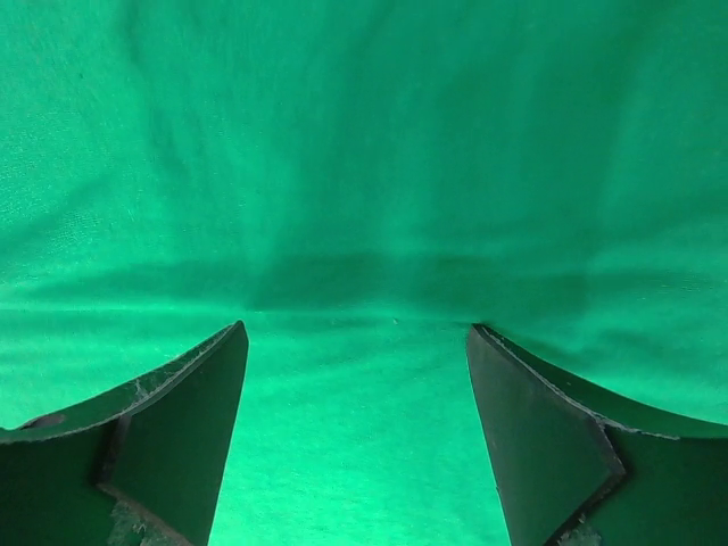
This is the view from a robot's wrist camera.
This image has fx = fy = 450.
So how far away from us is the surface at (278,170) in this picture? Give it in mm. Roughly is fine. Tell me briefly. -> About 137 millimetres.
How much distance separates the camera from the surface at (611,198)? Give it in mm. Roughly is fine. Tell me briefly. -> Its depth is about 120 millimetres.
Is the distance from the camera to the surface at (269,72) smaller than the distance from the camera to the surface at (449,361)? (yes/no) -> yes
Depth reading at the surface at (115,288)? Give it in mm. Roughly is fine. Tell me briefly. -> It's 172 millimetres away.
Compute the depth of the surface at (487,465) in camera coordinates. Give it in mm. Roughly is fine. Tell me briefly. -> Maybe 175 millimetres.
How far apart are the surface at (449,361) and the surface at (281,234) in real space, point to point? Give it in mm. Roughly is fine. Tell me briefly. -> Close to 72 millimetres.
